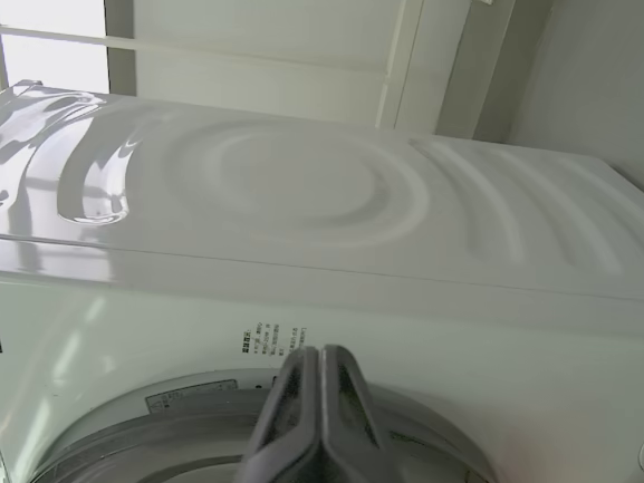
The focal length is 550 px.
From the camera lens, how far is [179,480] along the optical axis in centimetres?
47.8

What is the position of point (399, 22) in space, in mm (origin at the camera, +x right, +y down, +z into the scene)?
(162, -466, 1268)

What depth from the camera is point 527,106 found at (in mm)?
1156

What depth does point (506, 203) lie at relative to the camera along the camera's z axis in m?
0.61

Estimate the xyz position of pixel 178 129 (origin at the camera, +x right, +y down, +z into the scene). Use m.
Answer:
(-0.179, -0.135, 0.694)

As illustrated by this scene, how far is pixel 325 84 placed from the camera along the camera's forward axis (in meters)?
1.38

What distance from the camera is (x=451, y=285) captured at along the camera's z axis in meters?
0.44

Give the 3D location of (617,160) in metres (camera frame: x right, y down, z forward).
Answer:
(0.426, -0.116, 0.832)

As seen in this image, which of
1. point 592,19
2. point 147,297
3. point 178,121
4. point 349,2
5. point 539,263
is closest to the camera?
point 147,297

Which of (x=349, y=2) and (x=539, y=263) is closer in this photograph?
(x=539, y=263)

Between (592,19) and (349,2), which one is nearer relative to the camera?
(592,19)

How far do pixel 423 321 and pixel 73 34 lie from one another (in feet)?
4.18

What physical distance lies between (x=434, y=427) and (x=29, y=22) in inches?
53.35

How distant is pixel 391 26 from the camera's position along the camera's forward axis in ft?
4.31

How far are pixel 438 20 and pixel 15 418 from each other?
1.21 meters

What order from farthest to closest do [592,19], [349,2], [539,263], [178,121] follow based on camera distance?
[349,2] > [592,19] > [178,121] > [539,263]

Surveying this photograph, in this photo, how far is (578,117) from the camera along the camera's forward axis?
0.95 metres

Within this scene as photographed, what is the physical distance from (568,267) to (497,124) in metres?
0.77

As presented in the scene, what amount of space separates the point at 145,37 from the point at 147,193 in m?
0.95

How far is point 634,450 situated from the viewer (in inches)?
19.34

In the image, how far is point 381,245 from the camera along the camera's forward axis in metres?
0.48

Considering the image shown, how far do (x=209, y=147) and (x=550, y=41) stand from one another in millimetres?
753

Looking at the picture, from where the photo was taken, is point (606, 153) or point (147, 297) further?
point (606, 153)
